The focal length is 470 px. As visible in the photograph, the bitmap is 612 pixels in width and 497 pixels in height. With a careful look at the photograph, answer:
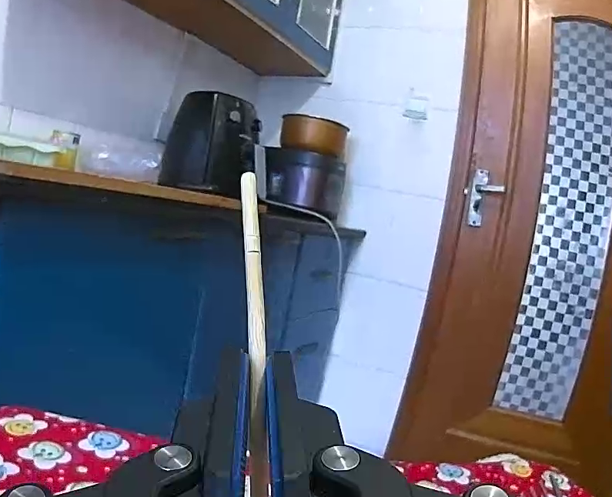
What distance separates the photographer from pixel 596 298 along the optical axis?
1.262 m

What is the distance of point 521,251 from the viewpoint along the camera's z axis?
1.360m

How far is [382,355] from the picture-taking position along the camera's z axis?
1558mm

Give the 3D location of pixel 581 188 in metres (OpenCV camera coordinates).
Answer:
(0.856, -0.178, 1.287)

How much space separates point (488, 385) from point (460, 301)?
28.7 centimetres

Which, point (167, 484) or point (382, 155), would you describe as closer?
point (167, 484)

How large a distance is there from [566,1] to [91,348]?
66.50 inches

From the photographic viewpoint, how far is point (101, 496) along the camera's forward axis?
0.070 metres

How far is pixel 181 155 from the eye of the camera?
1.200 metres

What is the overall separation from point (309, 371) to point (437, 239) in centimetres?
58.7

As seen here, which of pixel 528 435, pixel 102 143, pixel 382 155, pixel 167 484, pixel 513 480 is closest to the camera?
pixel 167 484

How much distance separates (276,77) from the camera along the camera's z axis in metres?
1.752

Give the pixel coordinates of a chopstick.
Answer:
[251,268]

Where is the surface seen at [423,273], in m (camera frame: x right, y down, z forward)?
(0.379, 0.081, 1.509)

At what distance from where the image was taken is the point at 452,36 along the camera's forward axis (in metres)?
1.466

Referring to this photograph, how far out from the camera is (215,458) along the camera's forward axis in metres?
0.081

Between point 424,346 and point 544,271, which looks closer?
point 544,271

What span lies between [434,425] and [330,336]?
46.4cm
